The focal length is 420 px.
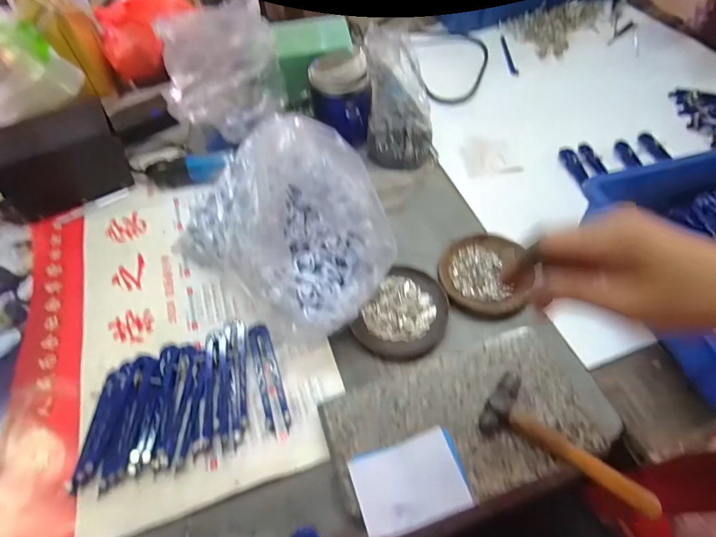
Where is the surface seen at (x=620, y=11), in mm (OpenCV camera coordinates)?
(551, -537, 870)

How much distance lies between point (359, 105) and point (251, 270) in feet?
0.960

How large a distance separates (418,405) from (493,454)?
0.261 ft

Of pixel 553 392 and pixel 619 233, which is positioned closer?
pixel 619 233

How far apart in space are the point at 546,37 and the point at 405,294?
656mm

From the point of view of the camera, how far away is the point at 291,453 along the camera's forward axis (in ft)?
1.358

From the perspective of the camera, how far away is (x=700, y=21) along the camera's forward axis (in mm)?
936

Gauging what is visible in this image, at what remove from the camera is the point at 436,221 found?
0.569m

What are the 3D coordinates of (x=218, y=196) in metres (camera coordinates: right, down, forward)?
(-0.169, -0.087, 0.503)

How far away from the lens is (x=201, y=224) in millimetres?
511

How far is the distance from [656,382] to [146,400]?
1.779 feet

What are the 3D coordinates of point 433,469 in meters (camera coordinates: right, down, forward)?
(0.067, 0.179, 0.370)

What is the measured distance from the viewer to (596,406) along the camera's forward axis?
419 millimetres

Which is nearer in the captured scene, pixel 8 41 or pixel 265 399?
pixel 265 399

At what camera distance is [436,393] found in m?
0.417

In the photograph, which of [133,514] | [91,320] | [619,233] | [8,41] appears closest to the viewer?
[619,233]

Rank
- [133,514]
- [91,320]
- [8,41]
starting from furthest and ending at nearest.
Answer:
[8,41], [91,320], [133,514]

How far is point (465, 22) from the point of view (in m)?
0.842

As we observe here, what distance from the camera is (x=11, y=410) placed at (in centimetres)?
45.1

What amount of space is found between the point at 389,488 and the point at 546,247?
0.250 m

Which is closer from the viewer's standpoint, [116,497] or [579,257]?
[579,257]

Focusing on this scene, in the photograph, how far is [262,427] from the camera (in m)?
0.427

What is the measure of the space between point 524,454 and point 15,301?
2.056 feet
